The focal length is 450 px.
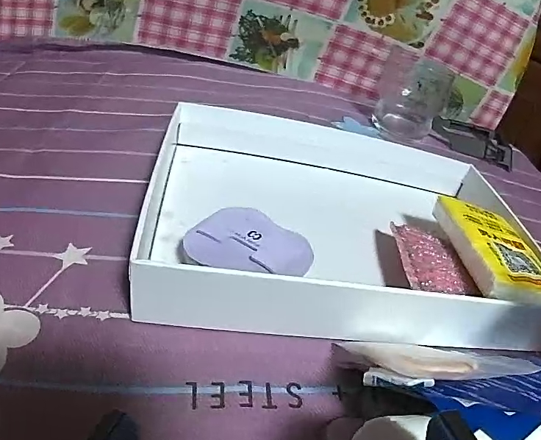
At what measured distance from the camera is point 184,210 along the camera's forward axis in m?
0.29

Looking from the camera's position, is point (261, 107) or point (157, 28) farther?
point (157, 28)

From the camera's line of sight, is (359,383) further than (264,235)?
No

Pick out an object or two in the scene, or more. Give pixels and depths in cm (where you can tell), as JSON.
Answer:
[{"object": "black clip", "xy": [478, 139]}, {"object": "glass cup", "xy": [411, 102]}, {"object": "white tray", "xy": [331, 308], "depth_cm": 21.2}, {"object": "yellow sponge", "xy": [500, 249], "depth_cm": 26.1}]

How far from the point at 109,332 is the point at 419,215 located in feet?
0.86

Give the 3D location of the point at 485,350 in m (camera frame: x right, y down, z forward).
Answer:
(0.131, 0.075, 0.243)

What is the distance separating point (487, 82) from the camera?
1.934 ft

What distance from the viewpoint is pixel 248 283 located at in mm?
198

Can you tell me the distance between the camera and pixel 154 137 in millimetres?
378

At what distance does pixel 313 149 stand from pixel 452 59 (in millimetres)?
337

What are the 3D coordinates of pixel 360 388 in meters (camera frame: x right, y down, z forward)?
(0.044, 0.081, 0.205)

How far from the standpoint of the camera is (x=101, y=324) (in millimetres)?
204

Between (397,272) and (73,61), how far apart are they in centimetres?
47.8

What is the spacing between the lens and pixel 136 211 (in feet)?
0.94

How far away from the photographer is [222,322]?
0.21 m

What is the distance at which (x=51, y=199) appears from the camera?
0.28 metres

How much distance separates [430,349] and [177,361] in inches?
5.23

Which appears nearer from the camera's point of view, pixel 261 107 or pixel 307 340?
pixel 307 340
